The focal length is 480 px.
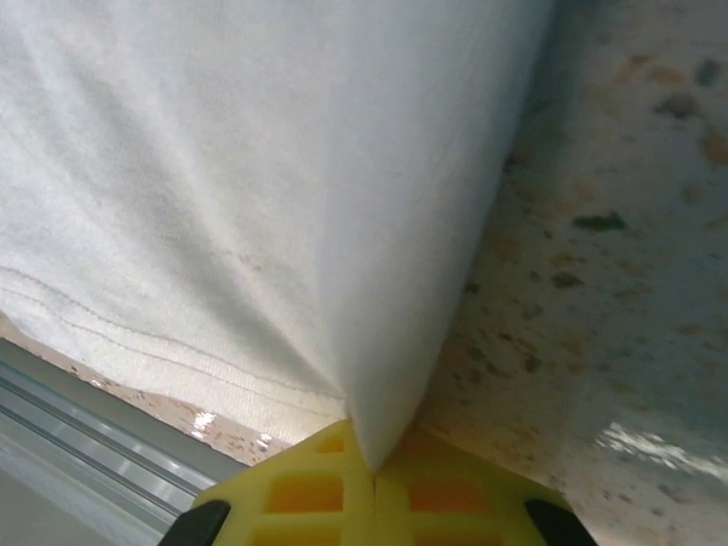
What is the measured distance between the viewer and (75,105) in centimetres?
7.9

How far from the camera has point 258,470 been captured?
7.1cm

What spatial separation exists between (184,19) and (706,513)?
0.102 metres

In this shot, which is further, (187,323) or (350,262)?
(187,323)

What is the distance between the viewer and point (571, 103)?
0.050m

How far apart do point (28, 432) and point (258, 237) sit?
0.750ft

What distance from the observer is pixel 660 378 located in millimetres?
62

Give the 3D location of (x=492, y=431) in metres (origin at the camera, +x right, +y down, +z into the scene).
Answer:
(0.022, 0.028, 0.082)

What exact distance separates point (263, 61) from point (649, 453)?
78 mm

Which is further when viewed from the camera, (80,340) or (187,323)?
(80,340)

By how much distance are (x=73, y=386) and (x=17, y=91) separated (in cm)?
12.6

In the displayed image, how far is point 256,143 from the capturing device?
67 mm

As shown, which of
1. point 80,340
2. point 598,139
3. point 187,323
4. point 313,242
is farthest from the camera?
point 80,340

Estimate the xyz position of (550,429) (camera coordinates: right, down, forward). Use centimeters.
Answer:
(3.0, 2.5, 7.6)

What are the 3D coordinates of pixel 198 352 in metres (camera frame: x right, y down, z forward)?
(-0.036, 0.017, 0.103)

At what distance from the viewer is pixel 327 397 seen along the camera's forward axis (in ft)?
0.301

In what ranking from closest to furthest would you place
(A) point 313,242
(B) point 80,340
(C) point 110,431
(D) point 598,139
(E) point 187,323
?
1. (D) point 598,139
2. (A) point 313,242
3. (E) point 187,323
4. (B) point 80,340
5. (C) point 110,431

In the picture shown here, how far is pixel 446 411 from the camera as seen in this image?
0.085 m

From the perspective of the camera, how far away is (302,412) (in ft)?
0.318

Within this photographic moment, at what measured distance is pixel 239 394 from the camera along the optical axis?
10.3 cm

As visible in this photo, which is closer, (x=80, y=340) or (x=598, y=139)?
(x=598, y=139)
